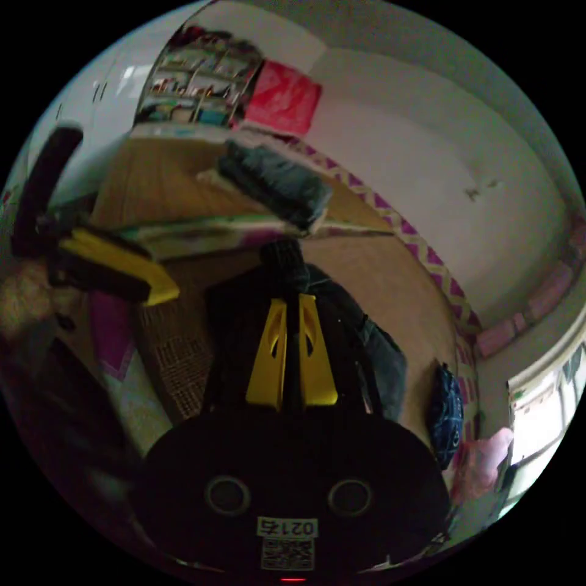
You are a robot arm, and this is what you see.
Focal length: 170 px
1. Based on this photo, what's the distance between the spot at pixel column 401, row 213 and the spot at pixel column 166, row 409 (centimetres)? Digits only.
294.2
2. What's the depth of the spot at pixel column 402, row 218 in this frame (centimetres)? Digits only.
202.8
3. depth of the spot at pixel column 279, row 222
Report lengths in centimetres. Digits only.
68.3
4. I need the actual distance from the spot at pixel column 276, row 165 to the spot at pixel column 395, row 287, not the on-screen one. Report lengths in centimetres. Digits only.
95.1
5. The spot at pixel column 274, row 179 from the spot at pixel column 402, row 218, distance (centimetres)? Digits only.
230.9
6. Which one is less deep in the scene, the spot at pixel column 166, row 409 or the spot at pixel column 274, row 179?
spot at pixel column 166, row 409
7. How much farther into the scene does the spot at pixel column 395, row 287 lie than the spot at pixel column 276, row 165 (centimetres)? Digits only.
30.0
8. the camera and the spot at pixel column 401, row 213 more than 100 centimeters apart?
yes
